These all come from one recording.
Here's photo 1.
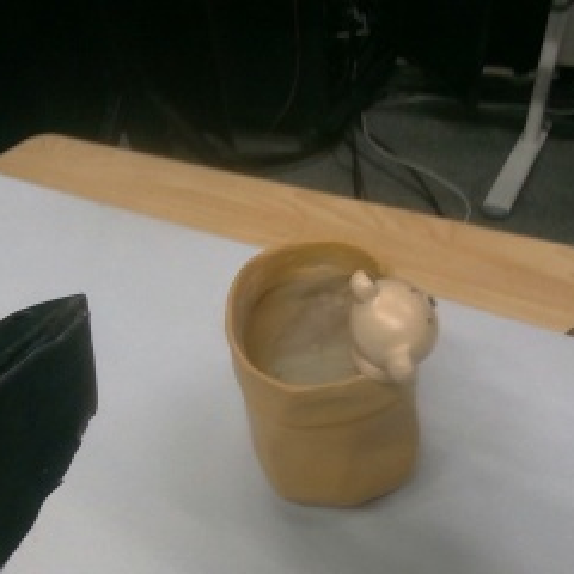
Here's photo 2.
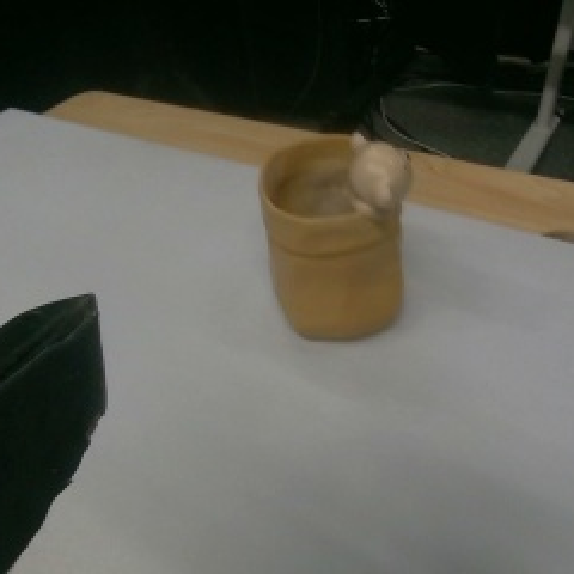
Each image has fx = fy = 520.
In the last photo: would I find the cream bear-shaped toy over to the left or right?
right

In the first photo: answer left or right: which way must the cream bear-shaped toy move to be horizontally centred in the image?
left

